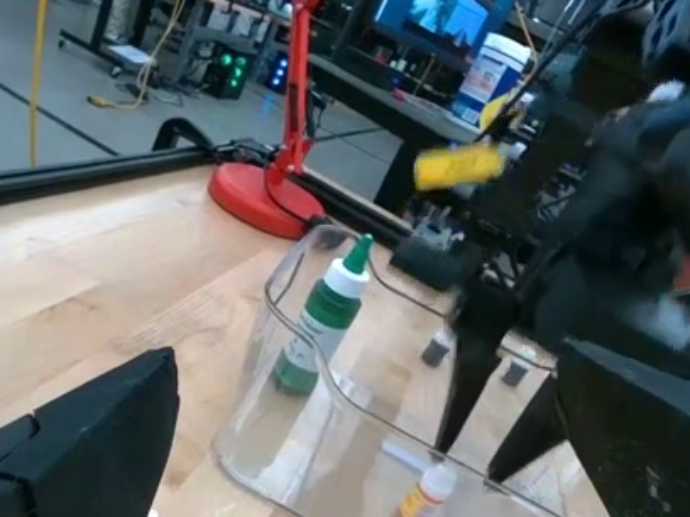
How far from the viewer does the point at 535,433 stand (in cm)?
28.0

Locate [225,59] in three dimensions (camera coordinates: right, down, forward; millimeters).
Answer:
(-943, -1563, 4262)

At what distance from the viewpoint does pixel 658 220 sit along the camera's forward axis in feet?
0.80

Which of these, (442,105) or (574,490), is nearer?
(574,490)

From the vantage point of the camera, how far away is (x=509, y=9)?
1.48 meters

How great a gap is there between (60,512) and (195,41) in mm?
4488

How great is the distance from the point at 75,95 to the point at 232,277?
3.29 metres

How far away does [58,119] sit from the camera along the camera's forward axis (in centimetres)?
278.6

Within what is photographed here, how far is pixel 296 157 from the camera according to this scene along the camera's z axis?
0.65m

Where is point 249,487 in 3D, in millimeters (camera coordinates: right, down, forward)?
(-51, 123, 288)

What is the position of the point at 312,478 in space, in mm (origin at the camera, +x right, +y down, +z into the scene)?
(-19, 128, 315)

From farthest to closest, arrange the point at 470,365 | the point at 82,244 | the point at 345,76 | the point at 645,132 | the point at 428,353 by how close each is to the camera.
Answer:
1. the point at 345,76
2. the point at 428,353
3. the point at 82,244
4. the point at 470,365
5. the point at 645,132

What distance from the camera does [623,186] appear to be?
248 millimetres

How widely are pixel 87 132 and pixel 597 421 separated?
312.1 cm

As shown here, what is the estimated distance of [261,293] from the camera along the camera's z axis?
0.48m

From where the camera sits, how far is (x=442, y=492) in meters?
0.32

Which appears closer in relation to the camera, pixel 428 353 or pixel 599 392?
pixel 599 392

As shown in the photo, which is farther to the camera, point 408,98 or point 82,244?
point 408,98

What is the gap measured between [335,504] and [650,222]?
0.22m

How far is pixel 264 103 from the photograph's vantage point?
15.997 feet

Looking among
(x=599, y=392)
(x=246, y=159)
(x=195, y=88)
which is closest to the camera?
(x=599, y=392)

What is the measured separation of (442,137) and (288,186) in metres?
0.48

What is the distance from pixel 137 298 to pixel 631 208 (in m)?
0.31
